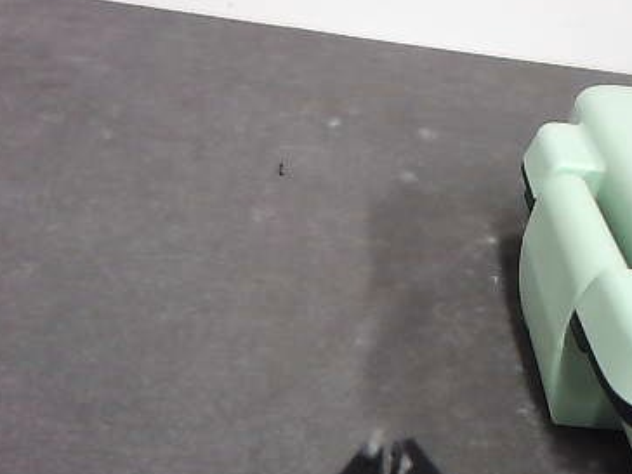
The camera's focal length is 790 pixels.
The distance from the camera to the spot at (483, 301) is 0.362 metres.
Looking through the camera, the spot at (471, 177) is about 0.474 metres away.
When the spot at (252, 471) and the spot at (269, 342) are compared by camera distance, the farther is the spot at (269, 342).
From the lens, the spot at (332, 309) is about 0.346 metres away.
